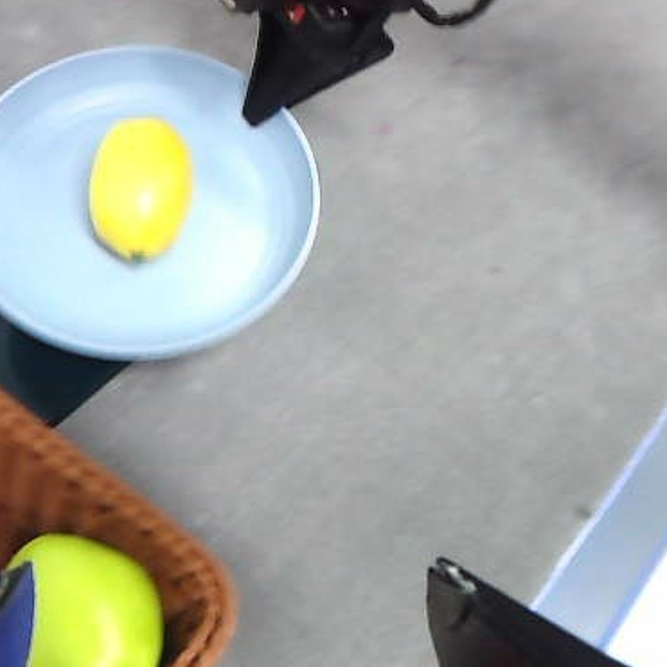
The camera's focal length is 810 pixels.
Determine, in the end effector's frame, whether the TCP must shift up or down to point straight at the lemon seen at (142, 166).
up

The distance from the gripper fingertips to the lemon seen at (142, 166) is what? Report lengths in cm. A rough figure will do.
38 cm

